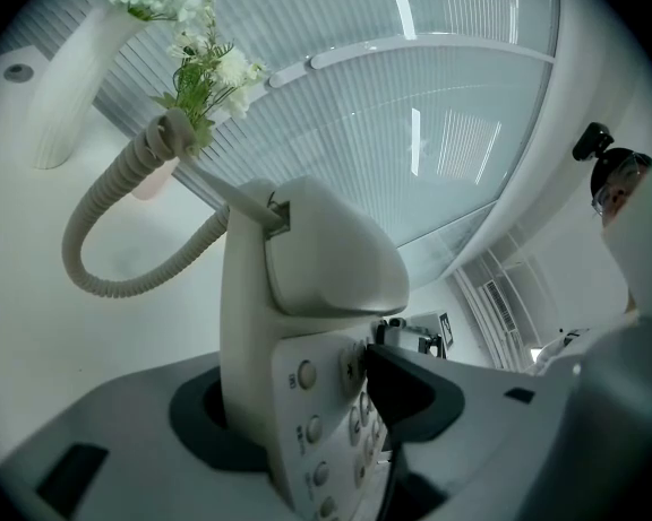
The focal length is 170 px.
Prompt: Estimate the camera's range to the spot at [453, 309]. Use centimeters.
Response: 268 cm.

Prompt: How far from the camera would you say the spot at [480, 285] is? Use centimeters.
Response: 245 cm.

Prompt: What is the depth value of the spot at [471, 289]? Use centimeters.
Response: 242 cm.

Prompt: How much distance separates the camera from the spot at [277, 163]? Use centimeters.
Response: 44 cm.

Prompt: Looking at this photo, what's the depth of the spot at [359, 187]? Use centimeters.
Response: 61 cm.

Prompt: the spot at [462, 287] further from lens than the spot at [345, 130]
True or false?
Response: True.

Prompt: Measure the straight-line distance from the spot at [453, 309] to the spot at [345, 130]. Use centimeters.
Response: 347 cm.

